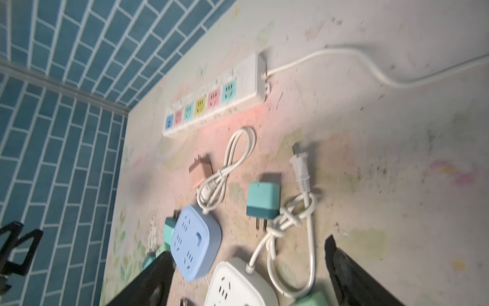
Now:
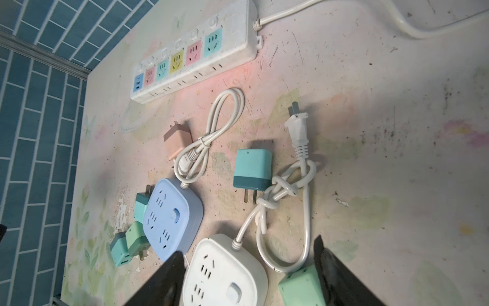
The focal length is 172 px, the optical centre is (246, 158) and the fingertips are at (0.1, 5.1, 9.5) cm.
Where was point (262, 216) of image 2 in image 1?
[272, 243]
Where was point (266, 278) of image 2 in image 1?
[276, 301]
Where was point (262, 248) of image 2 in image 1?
[272, 273]
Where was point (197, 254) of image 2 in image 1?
[216, 276]
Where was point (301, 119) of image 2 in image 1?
[302, 158]
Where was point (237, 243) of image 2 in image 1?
[250, 268]
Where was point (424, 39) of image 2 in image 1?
[404, 89]
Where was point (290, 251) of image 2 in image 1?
[298, 276]
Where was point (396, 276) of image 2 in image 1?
out of view
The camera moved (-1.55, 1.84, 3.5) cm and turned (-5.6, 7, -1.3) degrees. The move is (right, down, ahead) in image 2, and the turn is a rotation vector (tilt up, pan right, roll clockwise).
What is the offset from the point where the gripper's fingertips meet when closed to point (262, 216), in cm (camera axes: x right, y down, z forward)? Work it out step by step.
In image 1: (272, 243)
Lens distortion: small, but non-square pixels can throw off triangulation
Depth ≈ 19.4 cm
Right of the camera ≈ 1.8 cm
Down from the camera ≈ 6.0 cm
Offset = (right, down, depth) - fingertips = (1.8, 6.0, 19.4) - (0.1, 5.1, 9.5) = (1.7, 0.9, 9.9) cm
Is that point where the fingertips would close? no
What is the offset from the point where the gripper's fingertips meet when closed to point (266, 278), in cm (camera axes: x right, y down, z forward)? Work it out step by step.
In image 1: (276, 301)
Lens distortion: small
Without the rotation = (276, 301) rotated by (5.6, -7, 1.3) degrees = (251, 274)
Disparity in x = 251 - 266 = -15 px
Pixels from centre = 251 - 246 = 5 px
Depth = (focal length * move right - pixels from centre * move ahead) / disparity = (172 * (-1.55) - 5 * 3.5) / (-15) = (-266.6 - 17.5) / (-15) = -284.1 / (-15) = 18.9 cm
Right of the camera ≈ 2.1 cm
Down from the camera ≈ 12.3 cm
Offset = (right, down, depth) - fingertips = (2.1, 12.3, 18.9) - (0.1, 5.1, 9.5) = (2.0, 7.2, 9.4) cm
Is that point where the fingertips would close? no
